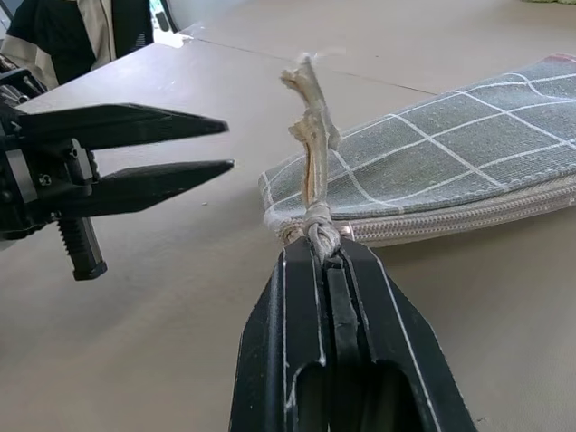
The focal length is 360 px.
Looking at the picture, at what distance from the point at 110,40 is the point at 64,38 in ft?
0.361

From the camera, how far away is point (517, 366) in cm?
11.9

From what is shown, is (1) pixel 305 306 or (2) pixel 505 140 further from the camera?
(2) pixel 505 140

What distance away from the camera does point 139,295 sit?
178mm

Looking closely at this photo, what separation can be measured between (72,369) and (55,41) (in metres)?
1.053

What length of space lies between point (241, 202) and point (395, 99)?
0.132 meters

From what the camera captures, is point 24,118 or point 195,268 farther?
point 195,268

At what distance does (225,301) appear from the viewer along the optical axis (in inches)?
6.43

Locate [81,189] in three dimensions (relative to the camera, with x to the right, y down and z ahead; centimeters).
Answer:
(-8.3, -1.1, 14.2)

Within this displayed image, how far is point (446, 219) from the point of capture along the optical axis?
11.9 centimetres

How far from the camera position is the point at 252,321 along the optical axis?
68mm

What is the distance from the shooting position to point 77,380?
0.499ft

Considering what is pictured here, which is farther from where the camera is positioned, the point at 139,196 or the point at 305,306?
the point at 139,196

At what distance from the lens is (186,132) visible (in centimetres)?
14.7

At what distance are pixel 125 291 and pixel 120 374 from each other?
0.148ft

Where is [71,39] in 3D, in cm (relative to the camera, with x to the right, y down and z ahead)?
(-57.1, -46.5, 92.0)

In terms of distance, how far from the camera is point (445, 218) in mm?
118

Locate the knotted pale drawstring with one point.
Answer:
(312, 116)
